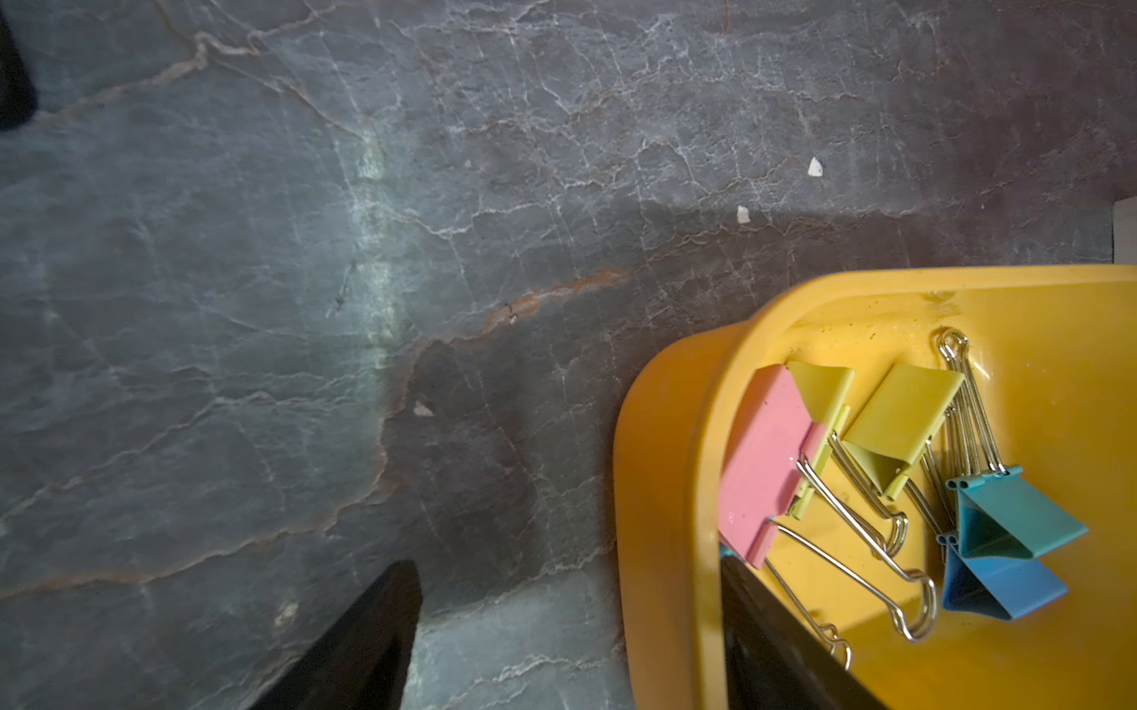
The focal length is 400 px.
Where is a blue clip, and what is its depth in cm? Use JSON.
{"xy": [1012, 523], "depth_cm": 17.1}
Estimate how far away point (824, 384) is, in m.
0.15
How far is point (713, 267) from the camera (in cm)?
16.3
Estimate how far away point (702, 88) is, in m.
0.16
